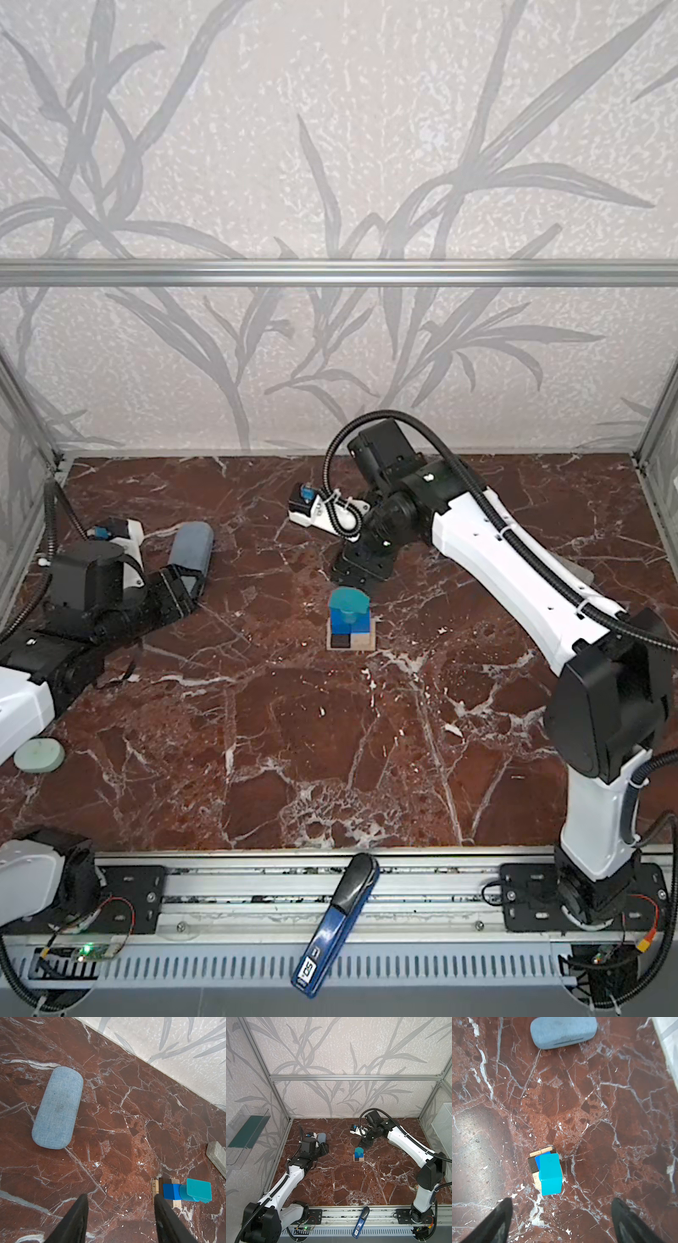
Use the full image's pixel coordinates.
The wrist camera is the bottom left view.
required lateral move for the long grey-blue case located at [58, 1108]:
left
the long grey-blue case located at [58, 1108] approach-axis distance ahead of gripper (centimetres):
15.3
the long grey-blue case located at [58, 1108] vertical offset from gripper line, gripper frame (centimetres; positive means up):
+2.0
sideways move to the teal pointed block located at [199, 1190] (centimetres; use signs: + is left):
-14.7
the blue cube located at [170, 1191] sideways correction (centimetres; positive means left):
-10.7
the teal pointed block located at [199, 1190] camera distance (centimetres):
24.2
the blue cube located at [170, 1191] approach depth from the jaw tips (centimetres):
12.8
